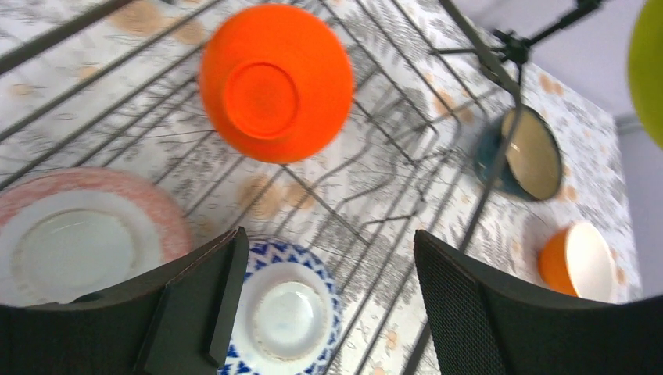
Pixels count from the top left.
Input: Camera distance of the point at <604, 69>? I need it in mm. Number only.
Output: 606
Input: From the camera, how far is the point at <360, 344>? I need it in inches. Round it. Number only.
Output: 12
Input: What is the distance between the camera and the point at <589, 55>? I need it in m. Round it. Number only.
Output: 0.58
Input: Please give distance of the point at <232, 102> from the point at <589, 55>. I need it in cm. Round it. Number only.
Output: 66
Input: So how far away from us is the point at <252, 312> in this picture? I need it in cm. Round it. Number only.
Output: 20
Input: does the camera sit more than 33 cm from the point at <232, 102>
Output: no
